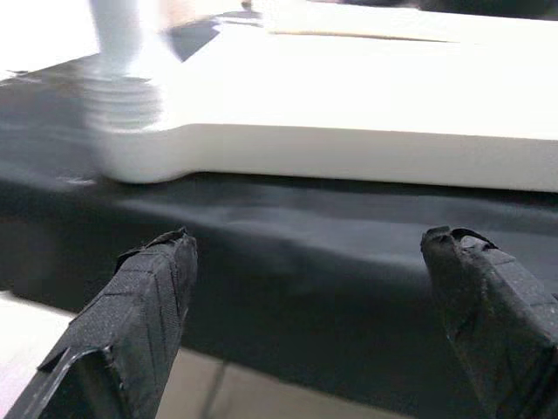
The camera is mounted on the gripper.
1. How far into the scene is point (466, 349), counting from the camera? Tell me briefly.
The estimated depth of point (466, 349) from the camera is 8.0 centimetres.
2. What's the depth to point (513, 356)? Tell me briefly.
The distance from the camera to point (513, 356) is 6.5 centimetres.
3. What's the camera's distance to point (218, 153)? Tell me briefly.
The camera sees point (218, 153) at a depth of 20.1 centimetres.
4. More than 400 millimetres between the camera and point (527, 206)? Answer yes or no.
no
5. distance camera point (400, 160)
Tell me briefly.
From where the picture was taken, point (400, 160) is about 19.1 centimetres away.
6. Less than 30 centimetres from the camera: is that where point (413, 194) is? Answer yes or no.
yes
